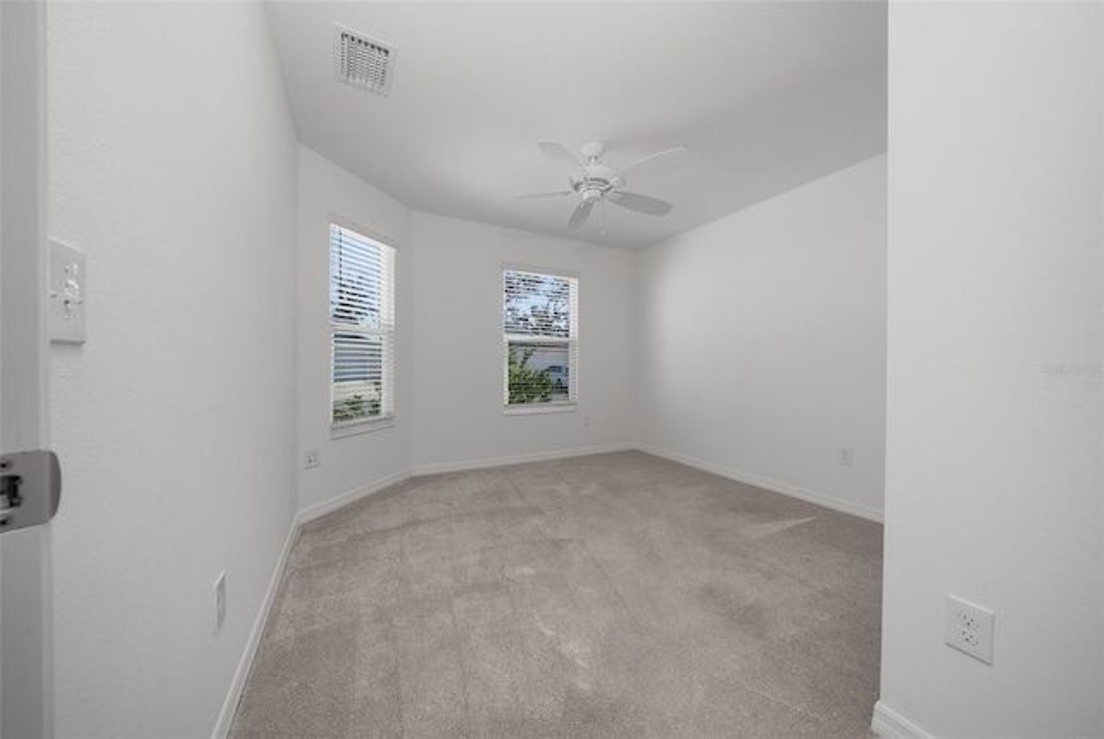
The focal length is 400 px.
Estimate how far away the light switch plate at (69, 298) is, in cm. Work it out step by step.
Endpoints: (67, 244), (67, 344)
True size ≈ 14.9 cm
Size in the image = 344 - 244 = 100 px
Depth = focal length · true size / size in the image = 400 · 14.9 / 100 = 59.6 cm
